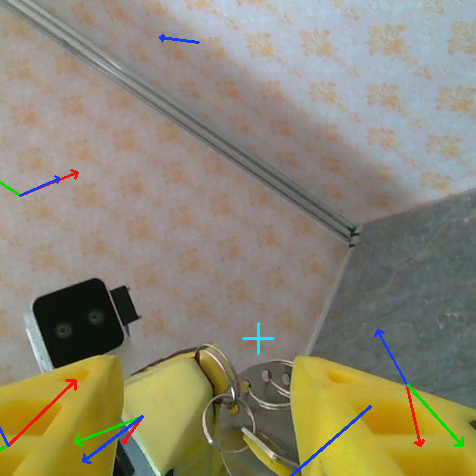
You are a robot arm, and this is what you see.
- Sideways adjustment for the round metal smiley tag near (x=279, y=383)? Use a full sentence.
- Lining my fingers up with the round metal smiley tag near (x=279, y=383) takes a sideways move of 2.5 centimeters right.
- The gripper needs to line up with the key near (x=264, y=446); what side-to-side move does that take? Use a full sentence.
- Compared with the fingertips, the key near (x=264, y=446) sits off to the side by 1.8 centimeters right.
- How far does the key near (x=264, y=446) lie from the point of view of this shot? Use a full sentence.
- The range from the camera to the key near (x=264, y=446) is 13.1 centimeters.
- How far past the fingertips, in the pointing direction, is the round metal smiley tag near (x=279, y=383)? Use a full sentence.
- Ignoring sideways offset, the round metal smiley tag near (x=279, y=383) is ahead of the fingertips along the gripper's pointing direction by 3.4 centimeters.
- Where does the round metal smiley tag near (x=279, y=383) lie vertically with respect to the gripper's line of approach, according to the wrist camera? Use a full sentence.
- To bring the jaws onto the round metal smiley tag near (x=279, y=383) vertically in the wrist view, the gripper should travel 4.0 centimeters down.
